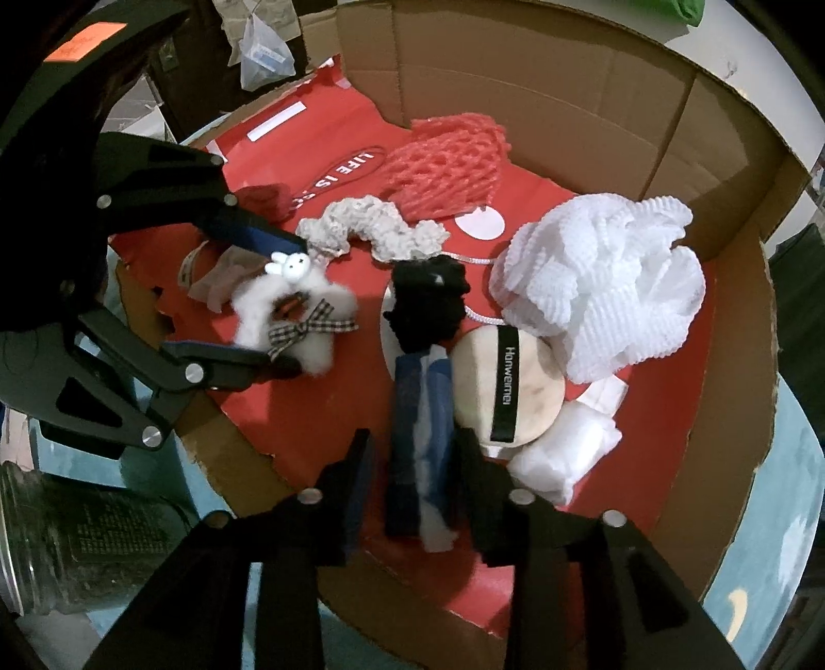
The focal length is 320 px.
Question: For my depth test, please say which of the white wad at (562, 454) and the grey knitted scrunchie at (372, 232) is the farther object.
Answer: The grey knitted scrunchie.

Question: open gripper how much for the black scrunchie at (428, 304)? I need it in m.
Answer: 0.031 meters.

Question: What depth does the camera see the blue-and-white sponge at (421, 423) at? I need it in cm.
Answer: 11.7 centimeters.

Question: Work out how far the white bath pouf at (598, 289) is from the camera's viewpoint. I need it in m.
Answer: 0.096 meters.

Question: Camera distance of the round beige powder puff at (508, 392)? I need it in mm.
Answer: 124 millimeters.

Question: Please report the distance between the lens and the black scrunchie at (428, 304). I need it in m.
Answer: 0.125 meters.

